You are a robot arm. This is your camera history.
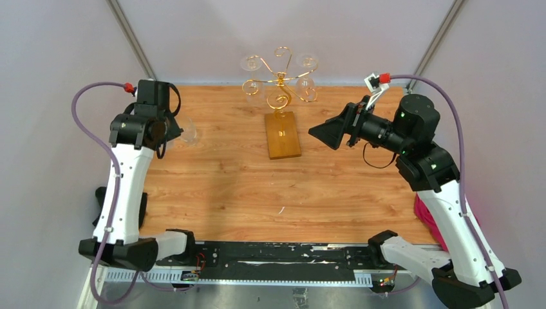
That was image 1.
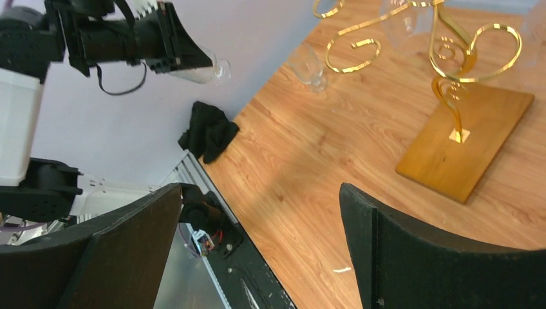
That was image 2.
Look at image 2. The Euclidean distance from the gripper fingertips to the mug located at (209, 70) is 41.4 cm.
